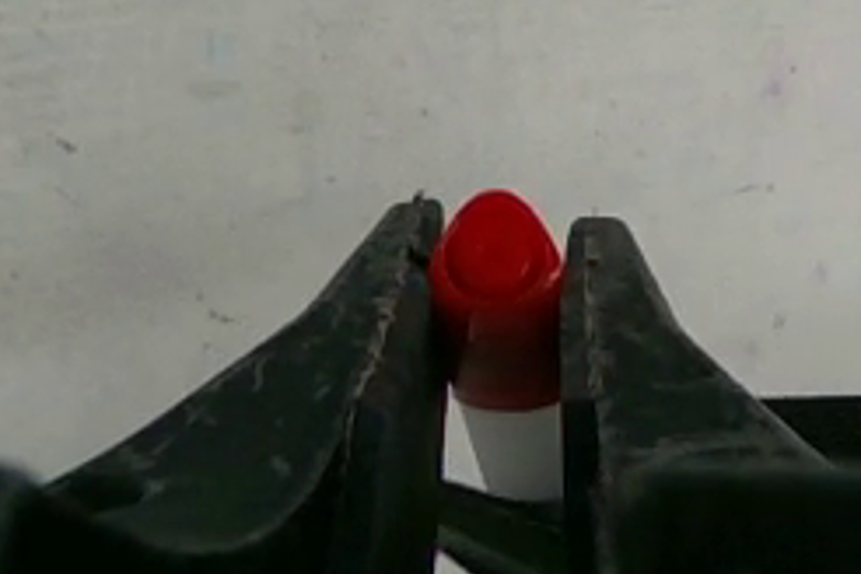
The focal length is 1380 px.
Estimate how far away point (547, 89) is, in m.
0.390
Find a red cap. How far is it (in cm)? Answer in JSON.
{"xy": [498, 267], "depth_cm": 13.4}
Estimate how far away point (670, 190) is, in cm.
43.2
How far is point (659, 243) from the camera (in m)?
0.430
